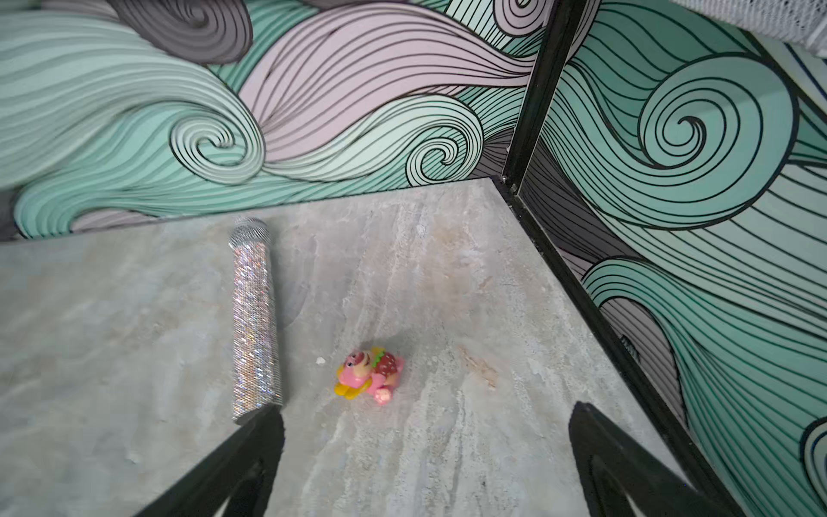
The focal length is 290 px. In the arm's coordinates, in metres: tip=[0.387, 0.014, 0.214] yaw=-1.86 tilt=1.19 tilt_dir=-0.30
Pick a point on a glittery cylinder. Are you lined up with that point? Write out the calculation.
Glittery cylinder: at (256, 390)
Going straight down, the gripper lands at: (406, 491)
Error right in the image ≈ -0.137 m
Error up in the image ≈ 0.061 m
Image right, in the arm's axes = (cos(yaw), sin(yaw)) = (cos(-1.86), sin(-1.86)) = (-0.285, -0.958)
Image up, in the arm's axes = (-sin(yaw), cos(yaw)) = (0.958, -0.285)
Move = error right × image right + error up × image up = -0.137 × (-0.285, -0.958) + 0.061 × (0.958, -0.285) = (0.097, 0.114) m
New position = tip + move = (0.387, 0.014) + (0.097, 0.114) = (0.484, 0.128) m
Length of the move = √(0.097² + 0.114²) = 0.150 m
Lined up (within 0.02 m)? 0.150 ≥ 0.02, so no
